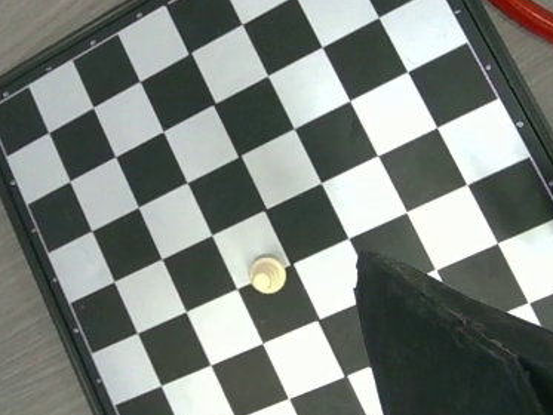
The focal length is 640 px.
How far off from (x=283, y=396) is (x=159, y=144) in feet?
0.556

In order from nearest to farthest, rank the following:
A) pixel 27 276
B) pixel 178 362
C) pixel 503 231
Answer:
pixel 503 231 < pixel 178 362 < pixel 27 276

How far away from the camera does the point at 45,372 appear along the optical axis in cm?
42.9

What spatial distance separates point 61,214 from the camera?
40.4 centimetres

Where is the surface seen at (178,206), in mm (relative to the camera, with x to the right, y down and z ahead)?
(-61, 0, 393)

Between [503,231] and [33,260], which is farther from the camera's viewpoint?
[33,260]

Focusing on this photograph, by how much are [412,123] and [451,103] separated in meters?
0.023

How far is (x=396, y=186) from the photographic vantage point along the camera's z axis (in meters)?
0.377

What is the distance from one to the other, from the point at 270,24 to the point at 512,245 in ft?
0.603

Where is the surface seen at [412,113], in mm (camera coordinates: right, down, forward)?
(75, -53, 375)

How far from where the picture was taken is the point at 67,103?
0.402 metres

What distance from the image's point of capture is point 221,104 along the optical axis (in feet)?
1.272

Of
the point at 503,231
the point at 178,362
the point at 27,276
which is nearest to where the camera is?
the point at 503,231

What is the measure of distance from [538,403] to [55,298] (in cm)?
37.1

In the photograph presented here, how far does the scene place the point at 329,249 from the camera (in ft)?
1.256

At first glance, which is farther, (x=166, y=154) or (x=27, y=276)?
(x=27, y=276)

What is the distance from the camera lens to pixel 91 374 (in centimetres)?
40.5

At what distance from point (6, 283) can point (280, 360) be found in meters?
0.199

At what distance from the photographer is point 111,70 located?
0.397 m

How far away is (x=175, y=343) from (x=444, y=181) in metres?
0.185

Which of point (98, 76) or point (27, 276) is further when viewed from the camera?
point (27, 276)

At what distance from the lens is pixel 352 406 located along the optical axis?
15.16 inches

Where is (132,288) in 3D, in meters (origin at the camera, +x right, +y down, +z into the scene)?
(-0.091, 0.051, 0.398)
